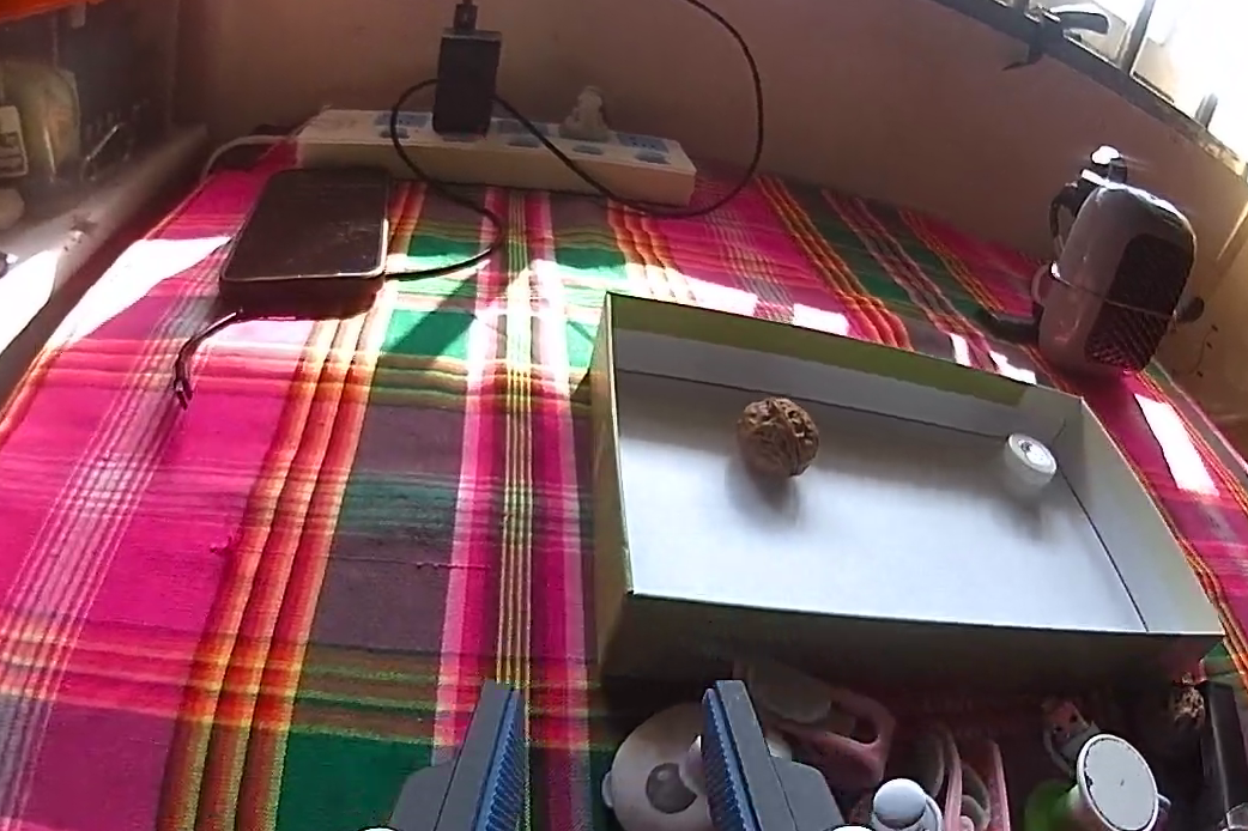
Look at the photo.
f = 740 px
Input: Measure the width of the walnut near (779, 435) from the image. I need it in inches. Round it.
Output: 1
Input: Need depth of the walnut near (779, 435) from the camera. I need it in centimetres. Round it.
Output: 25
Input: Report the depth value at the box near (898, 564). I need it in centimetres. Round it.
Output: 25
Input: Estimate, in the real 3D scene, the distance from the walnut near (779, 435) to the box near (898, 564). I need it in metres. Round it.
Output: 0.06
